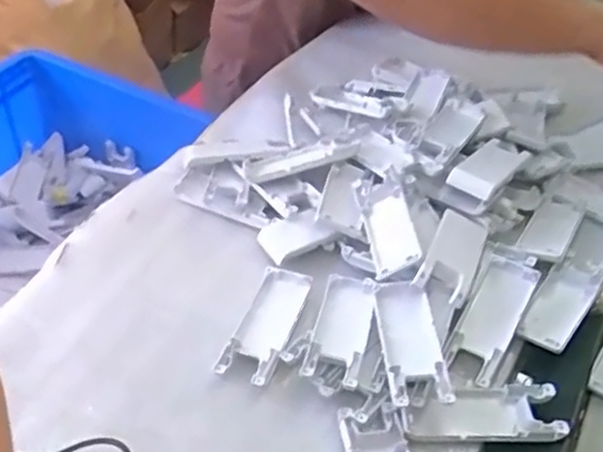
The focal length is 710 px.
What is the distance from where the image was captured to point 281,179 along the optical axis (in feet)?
2.085

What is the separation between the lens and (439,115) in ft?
2.261

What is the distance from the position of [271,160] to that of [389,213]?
5.14 inches

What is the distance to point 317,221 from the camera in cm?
57.9

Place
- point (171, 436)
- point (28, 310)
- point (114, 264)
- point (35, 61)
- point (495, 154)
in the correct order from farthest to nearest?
point (35, 61), point (495, 154), point (114, 264), point (28, 310), point (171, 436)

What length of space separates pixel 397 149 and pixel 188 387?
29.1 cm

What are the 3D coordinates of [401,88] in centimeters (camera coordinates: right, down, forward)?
(10.4, -14.4, 75.2)

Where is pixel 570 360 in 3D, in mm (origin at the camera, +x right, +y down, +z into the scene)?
(194, 97, 523)

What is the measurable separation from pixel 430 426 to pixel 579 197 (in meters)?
0.308

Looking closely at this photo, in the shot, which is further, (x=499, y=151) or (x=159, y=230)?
(x=499, y=151)

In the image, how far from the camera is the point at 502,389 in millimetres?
502

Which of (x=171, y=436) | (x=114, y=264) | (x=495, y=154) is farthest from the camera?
(x=495, y=154)

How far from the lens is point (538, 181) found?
0.681 m

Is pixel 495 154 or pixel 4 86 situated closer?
pixel 495 154

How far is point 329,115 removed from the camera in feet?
2.350

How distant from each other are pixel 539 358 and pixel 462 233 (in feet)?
0.410

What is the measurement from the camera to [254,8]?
0.915 meters

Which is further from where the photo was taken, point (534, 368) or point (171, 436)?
point (534, 368)

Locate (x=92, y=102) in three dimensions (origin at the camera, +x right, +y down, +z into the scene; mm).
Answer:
(-276, -164, 933)

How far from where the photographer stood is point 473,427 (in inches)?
18.91

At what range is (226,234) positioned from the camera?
61.1 cm

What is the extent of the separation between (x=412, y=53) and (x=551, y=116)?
17.5cm

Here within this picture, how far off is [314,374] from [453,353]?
10.7 centimetres
